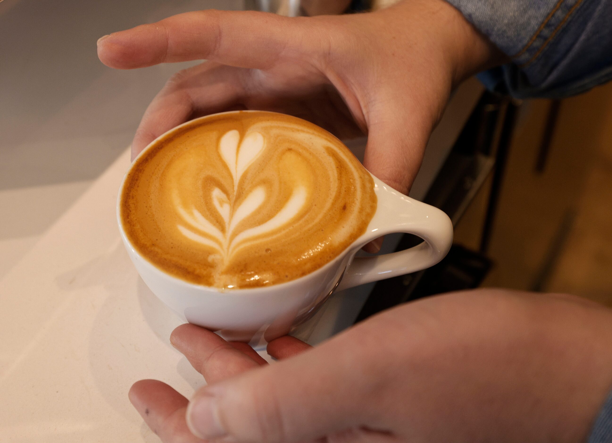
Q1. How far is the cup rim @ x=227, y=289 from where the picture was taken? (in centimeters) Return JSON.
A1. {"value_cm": 21}

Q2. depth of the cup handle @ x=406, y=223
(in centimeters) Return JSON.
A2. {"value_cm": 23}

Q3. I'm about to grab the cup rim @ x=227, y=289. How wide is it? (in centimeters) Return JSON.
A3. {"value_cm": 8}

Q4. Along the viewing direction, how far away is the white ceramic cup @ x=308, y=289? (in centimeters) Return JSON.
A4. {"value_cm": 22}

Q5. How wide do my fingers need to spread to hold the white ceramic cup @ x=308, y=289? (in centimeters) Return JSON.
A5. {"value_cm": 9}

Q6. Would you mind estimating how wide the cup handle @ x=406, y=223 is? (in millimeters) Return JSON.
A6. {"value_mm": 41}

